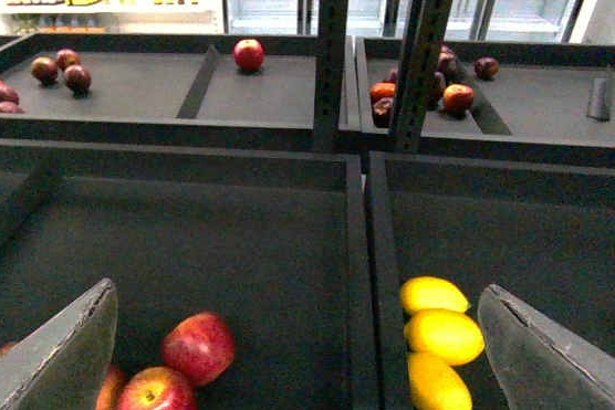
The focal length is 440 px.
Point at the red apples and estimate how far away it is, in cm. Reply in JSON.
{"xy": [197, 347], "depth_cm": 49.2}
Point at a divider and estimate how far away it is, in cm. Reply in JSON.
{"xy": [366, 262], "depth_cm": 61.2}
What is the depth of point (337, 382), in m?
0.513
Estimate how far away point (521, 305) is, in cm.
9.0
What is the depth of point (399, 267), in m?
0.666
